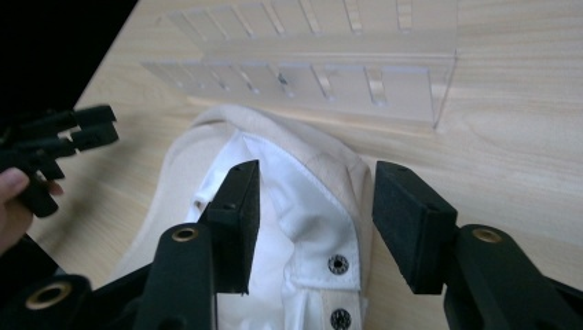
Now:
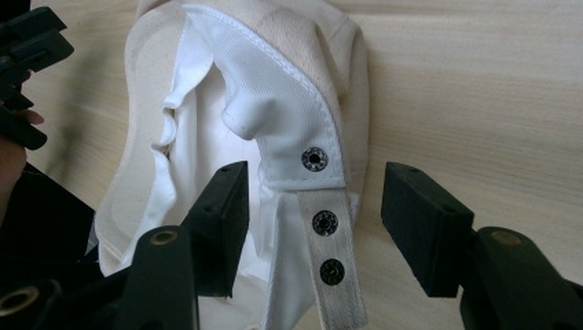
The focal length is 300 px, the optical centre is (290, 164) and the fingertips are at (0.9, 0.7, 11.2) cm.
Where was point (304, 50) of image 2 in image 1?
[340, 185]
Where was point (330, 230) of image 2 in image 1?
[344, 326]
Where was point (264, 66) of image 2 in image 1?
[312, 192]
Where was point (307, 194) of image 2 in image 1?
[328, 293]
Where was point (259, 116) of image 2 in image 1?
[305, 226]
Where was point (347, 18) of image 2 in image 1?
[360, 159]
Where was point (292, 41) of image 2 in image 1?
[331, 178]
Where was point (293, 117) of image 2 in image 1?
[328, 231]
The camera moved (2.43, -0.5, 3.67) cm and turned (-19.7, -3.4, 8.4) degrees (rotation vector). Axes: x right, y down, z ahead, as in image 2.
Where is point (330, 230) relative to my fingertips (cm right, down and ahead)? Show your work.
Same point in image 1: (344, 326)
Lens distortion: small
Corrected for the turn = (344, 326) rotated by (19.7, 3.4, -8.4) degrees = (370, 202)
Shift in x = 370 - 330 = 40 px
Pixels from centre = 370 - 290 = 80 px
Depth = (focal length × move right - pixels from centre × move ahead) / shift = (300 × 2.43 - 80 × 3.67) / 40 = (729 - 293.6) / 40 = 435.4 / 40 = 10.9 cm
Right of the camera = (x - centre x) × depth / focal length = (330 - 290) × 10.9 / 300 = 1.5 cm
Down from the camera = (y - centre y) × depth / focal length = (230 - 164) × 10.9 / 300 = 2.4 cm
From the fingertips = (right, down, depth) - fingertips = (1.5, 2.4, 10.9) - (0.9, 0.7, 11.2) = (0.6, 1.7, -0.3) cm
Between the fingers? maybe
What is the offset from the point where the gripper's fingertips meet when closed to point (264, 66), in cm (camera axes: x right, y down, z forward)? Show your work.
Same point in image 1: (312, 192)
Lens distortion: small
Corrected for the turn = (312, 192) rotated by (19.7, 3.4, -8.4) degrees = (327, 82)
Shift in x = 327 - 264 = 63 px
Pixels from centre = 327 - 290 = 37 px
Depth = (focal length × move right - pixels from centre × move ahead) / shift = (300 × 2.43 - 37 × 3.67) / 63 = (729 - 135.79) / 63 = 593.21 / 63 = 9.4 cm
Right of the camera = (x - centre x) × depth / focal length = (264 - 290) × 9.4 / 300 = -0.8 cm
Down from the camera = (y - centre y) × depth / focal length = (66 - 164) × 9.4 / 300 = -3.1 cm
From the fingertips = (right, down, depth) - fingertips = (-0.8, -3.1, 9.4) - (0.9, 0.7, 11.2) = (-1.7, -3.8, -1.8) cm
Between the fingers? no
